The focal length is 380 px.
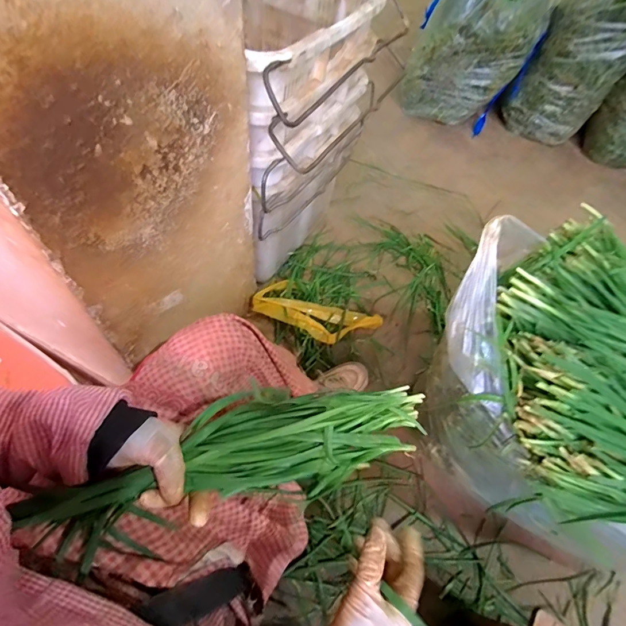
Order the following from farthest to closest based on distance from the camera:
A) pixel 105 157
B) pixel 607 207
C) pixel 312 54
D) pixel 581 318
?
1. pixel 607 207
2. pixel 312 54
3. pixel 581 318
4. pixel 105 157

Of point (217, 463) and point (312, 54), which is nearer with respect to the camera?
point (217, 463)

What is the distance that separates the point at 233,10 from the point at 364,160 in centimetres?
86.2

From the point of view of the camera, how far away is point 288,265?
3.478 ft

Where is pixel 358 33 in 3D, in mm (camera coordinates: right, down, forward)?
(84, -524, 706)

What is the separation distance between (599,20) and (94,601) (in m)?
1.69

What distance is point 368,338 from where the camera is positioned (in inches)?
38.19

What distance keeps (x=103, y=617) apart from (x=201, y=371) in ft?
0.79

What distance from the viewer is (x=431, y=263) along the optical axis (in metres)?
1.10

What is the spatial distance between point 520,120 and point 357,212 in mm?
762

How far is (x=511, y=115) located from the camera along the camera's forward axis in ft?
4.61

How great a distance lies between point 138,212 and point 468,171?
1.20 meters

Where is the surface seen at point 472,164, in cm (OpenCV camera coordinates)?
(56.4, -52.6, 133.4)

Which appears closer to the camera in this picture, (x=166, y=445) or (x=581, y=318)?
(x=166, y=445)

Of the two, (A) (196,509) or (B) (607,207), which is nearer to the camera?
(A) (196,509)

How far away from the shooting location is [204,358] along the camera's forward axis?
0.46 meters

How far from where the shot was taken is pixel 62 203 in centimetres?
35.6

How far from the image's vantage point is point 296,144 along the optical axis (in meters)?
0.72

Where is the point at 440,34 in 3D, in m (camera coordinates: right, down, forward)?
(0.425, -0.932, 1.260)

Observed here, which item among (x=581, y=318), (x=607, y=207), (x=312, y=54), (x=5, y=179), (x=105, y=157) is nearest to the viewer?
(x=5, y=179)

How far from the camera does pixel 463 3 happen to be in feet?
3.88

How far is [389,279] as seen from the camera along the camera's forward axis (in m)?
1.08

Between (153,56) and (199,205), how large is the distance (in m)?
0.21
